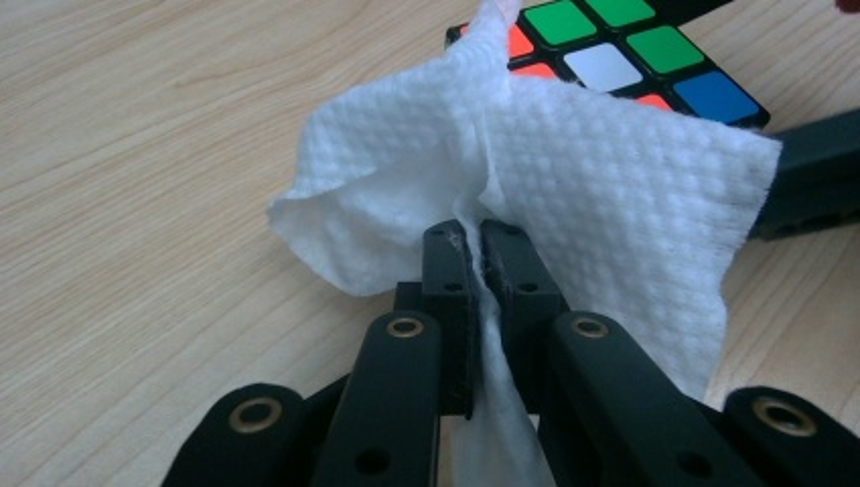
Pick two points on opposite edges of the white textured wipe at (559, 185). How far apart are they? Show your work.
True size: about 8.4 cm
Edge pixels: (315, 111), (740, 241)
Size in pixels = sqrt((740 - 315)^2 + (241 - 111)^2) = 444 px
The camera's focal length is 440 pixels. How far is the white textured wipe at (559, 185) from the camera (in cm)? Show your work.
Distance from the camera = focal length * true size / size in pixels = 440 * 8.4 / 444 = 8.3 cm
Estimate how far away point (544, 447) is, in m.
0.074
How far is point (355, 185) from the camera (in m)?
0.096
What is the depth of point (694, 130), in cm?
7.1
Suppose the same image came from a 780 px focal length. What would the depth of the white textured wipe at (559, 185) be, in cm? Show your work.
Distance from the camera = focal length * true size / size in pixels = 780 * 8.4 / 444 = 14.8 cm
